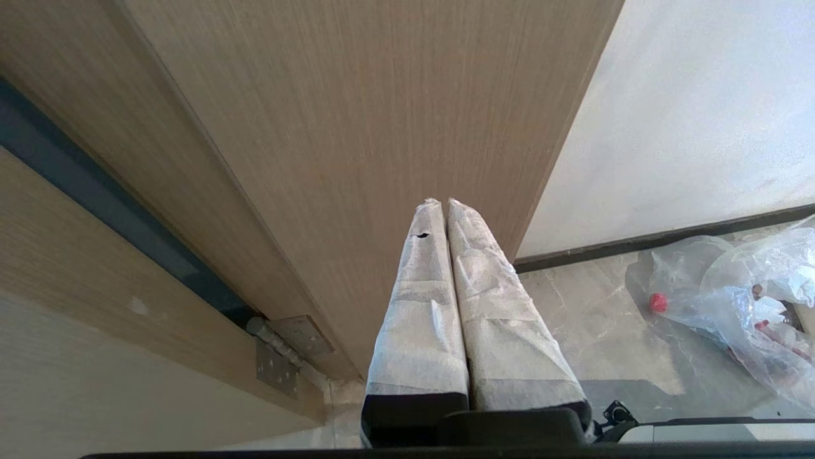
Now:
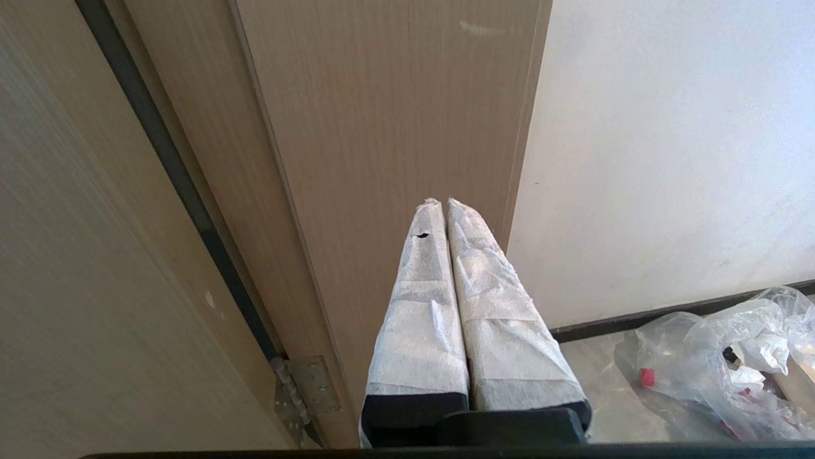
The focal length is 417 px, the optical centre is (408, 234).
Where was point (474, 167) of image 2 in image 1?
[508, 125]
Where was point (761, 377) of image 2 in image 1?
[783, 309]
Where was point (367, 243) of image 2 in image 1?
[351, 219]
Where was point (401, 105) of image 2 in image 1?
[396, 33]
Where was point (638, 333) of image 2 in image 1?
[654, 255]
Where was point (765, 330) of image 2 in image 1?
[802, 264]
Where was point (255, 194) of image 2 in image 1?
[179, 166]
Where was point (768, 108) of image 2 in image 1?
out of view
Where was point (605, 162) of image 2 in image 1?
[666, 73]
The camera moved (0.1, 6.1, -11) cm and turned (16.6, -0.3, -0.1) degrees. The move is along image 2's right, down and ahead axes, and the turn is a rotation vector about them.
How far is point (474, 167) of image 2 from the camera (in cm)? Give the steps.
In image 1: (508, 125)
Lens distortion: small
Without the rotation = (508, 125) rotated by (-16.6, 0.3, 0.1) degrees = (507, 248)
Parallax in y = 248 - 167 = 81 px
Pixels from centre = 248 - 234 = 14 px
Depth = (focal length * move down - pixels from centre * move ahead) / parallax = (417 * 6.1 - 14 * (-11)) / 81 = (2543.7 - (-154)) / 81 = 2697.7 / 81 = 33.3 cm
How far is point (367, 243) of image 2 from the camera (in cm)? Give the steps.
In image 1: (351, 219)
Lens distortion: small
Without the rotation = (351, 219) rotated by (-16.6, 0.3, 0.1) degrees = (351, 342)
Parallax in y = 342 - 243 = 99 px
Pixels from centre = 342 - 234 = 108 px
Depth = (focal length * move down - pixels from centre * move ahead) / parallax = (417 * 6.1 - 108 * (-11)) / 99 = (2543.7 - (-1188)) / 99 = 3731.7 / 99 = 37.7 cm
